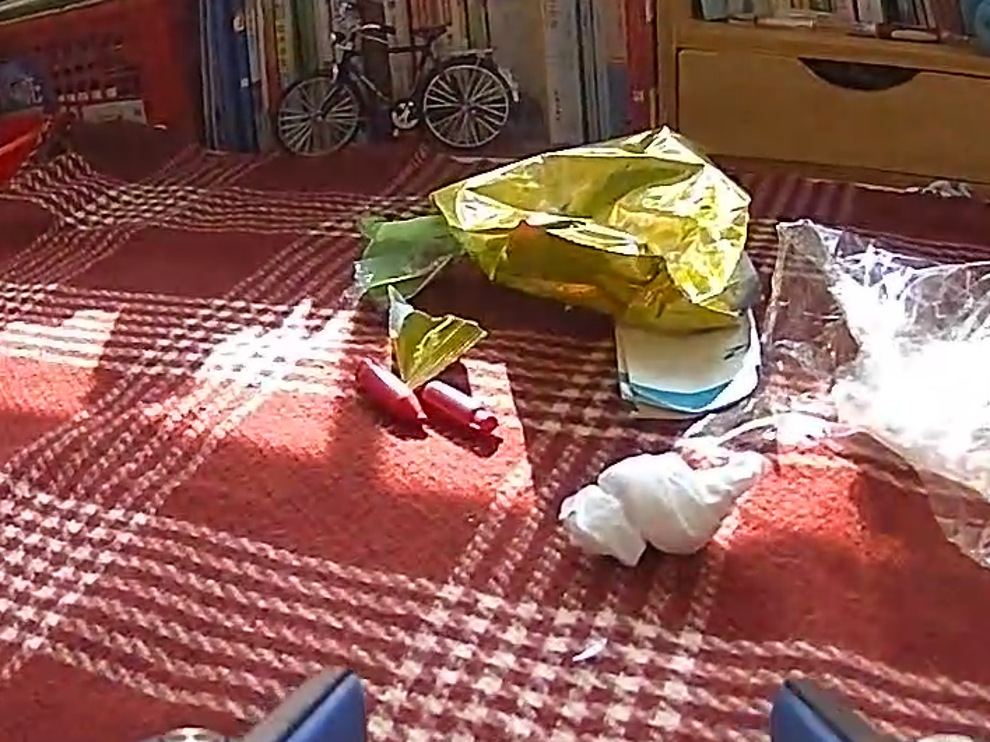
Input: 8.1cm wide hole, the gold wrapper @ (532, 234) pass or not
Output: nope
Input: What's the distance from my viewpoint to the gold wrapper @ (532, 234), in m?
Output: about 0.435m
